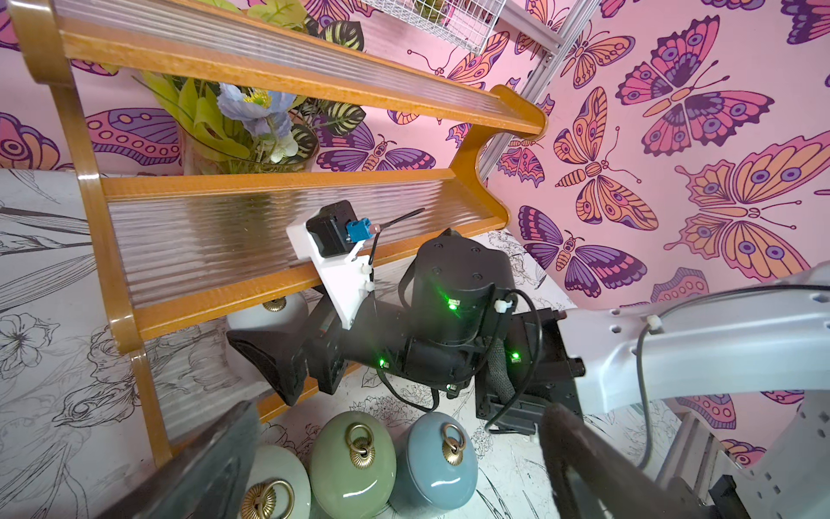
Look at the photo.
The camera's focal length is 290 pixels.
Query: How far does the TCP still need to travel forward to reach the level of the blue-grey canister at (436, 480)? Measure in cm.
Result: 8.1 centimeters forward.
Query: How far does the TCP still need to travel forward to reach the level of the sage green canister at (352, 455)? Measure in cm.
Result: 7.9 centimeters forward.
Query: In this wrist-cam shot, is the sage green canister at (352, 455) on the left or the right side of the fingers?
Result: Pretty sure it's left.
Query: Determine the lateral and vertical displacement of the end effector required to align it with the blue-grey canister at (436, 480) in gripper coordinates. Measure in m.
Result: Aligning the claw with the blue-grey canister at (436, 480) in the gripper frame takes 0.031 meters right and 0.192 meters down.
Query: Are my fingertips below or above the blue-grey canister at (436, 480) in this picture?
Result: The fingertips appear above the blue-grey canister at (436, 480) in the picture.
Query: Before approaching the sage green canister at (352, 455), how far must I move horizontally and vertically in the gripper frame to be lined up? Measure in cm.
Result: It's 3.9 centimeters left and 15.4 centimeters down in the gripper's frame.
